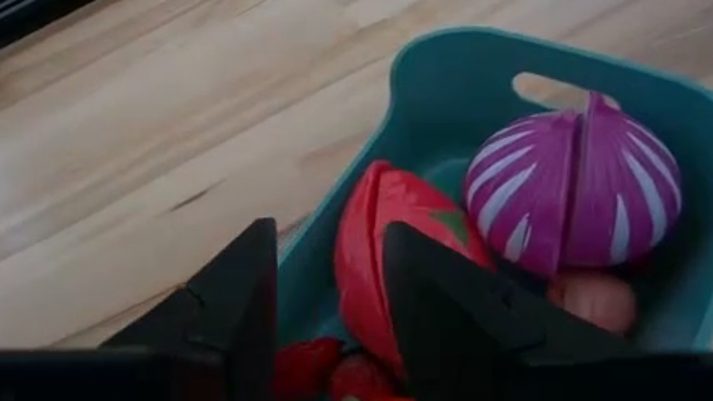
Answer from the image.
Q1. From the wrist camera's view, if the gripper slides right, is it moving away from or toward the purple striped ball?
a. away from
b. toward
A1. b. toward

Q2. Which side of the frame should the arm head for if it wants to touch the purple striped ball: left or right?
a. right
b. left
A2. a. right

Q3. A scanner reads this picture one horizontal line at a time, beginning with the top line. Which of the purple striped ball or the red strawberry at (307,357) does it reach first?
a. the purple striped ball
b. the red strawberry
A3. a. the purple striped ball

